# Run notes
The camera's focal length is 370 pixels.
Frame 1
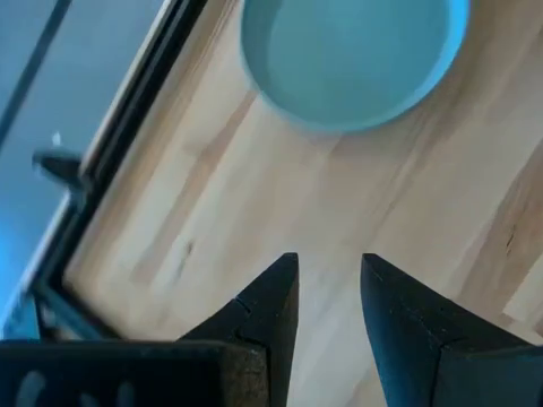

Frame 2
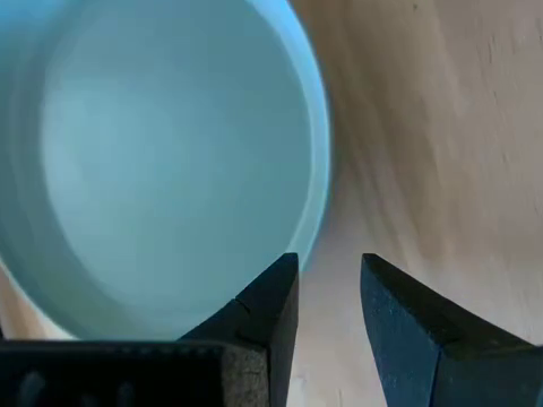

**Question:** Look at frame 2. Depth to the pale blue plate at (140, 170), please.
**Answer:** 18.2 cm

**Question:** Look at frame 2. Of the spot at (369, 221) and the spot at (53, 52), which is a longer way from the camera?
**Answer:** the spot at (53, 52)

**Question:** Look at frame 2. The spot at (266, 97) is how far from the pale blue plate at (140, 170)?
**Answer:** 7.3 cm

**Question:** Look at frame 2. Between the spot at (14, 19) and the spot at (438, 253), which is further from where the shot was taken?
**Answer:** the spot at (14, 19)

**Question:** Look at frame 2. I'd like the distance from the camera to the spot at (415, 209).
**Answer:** 13.6 cm

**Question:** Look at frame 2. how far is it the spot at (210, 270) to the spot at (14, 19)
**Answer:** 15.3 cm

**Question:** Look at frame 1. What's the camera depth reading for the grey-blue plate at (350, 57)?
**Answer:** 31.2 cm

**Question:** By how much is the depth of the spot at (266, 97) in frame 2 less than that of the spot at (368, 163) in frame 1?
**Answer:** 15.1 cm

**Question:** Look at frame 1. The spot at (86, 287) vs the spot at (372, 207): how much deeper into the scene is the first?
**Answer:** 9.8 cm

